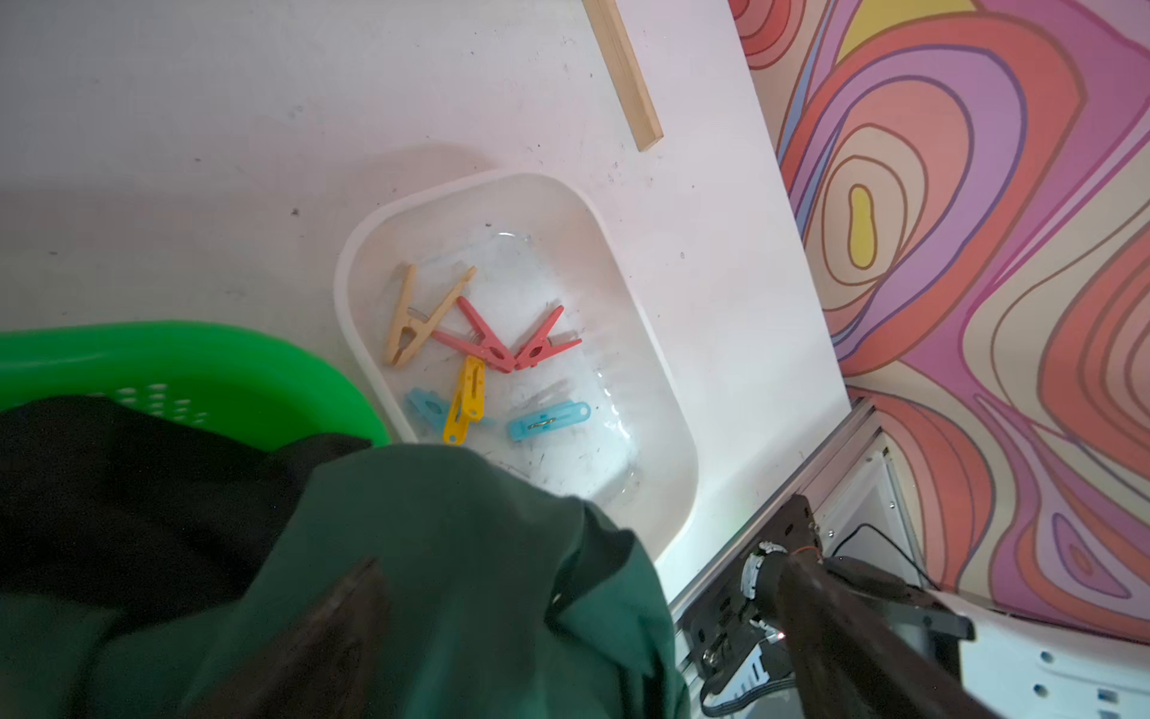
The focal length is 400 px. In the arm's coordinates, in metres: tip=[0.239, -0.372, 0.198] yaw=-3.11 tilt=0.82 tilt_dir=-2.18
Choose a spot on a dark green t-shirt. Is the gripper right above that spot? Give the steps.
Dark green t-shirt: at (436, 561)
Spot straight below the gripper: (521, 546)
Offset right in the image ≈ -0.024 m
Offset up in the image ≈ -0.001 m
Image right, in the arm's axes = (cos(yaw), sin(yaw)) = (cos(-3.11), sin(-3.11)) = (-1.000, -0.032)
Image up, in the arm's axes = (-sin(yaw), cos(yaw)) = (0.032, -1.000)
Move = offset right · image right + offset up · image up = -0.024 · (-1.000, -0.032) + (-0.001) · (0.032, -1.000) = (0.024, 0.002) m
Goal = tip + move = (0.239, -0.372) + (0.024, 0.002) = (0.263, -0.370) m
Length of the move = √(0.024² + 0.002²) = 0.024 m
Lined up (within 0.02 m)? 0.024 ≥ 0.02, so no
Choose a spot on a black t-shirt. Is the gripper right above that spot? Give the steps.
Black t-shirt: at (124, 498)
Spot straight below the gripper: (521, 546)
Offset right in the image ≈ -0.103 m
Offset up in the image ≈ 0.014 m
Image right, in the arm's axes = (cos(yaw), sin(yaw)) = (cos(-3.11), sin(-3.11)) = (-1.000, -0.032)
Image up, in the arm's axes = (-sin(yaw), cos(yaw)) = (0.032, -1.000)
Move = offset right · image right + offset up · image up = -0.103 · (-1.000, -0.032) + 0.014 · (0.032, -1.000) = (0.103, -0.011) m
Goal = tip + move = (0.239, -0.372) + (0.103, -0.011) = (0.342, -0.383) m
Length of the move = √(0.103² + (-0.011)²) = 0.104 m
Lined up (within 0.02 m)? 0.104 ≥ 0.02, so no
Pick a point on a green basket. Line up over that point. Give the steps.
Green basket: at (186, 355)
Spot straight below the gripper: (521, 546)
Offset right in the image ≈ -0.093 m
Offset up in the image ≈ 0.056 m
Image right, in the arm's axes = (cos(yaw), sin(yaw)) = (cos(-3.11), sin(-3.11)) = (-1.000, -0.032)
Image up, in the arm's axes = (-sin(yaw), cos(yaw)) = (0.032, -1.000)
Move = offset right · image right + offset up · image up = -0.093 · (-1.000, -0.032) + 0.056 · (0.032, -1.000) = (0.095, -0.053) m
Goal = tip + move = (0.239, -0.372) + (0.095, -0.053) = (0.334, -0.425) m
Length of the move = √(0.095² + (-0.053)²) = 0.109 m
Already lined up (within 0.02 m)? 0.109 ≥ 0.02, so no
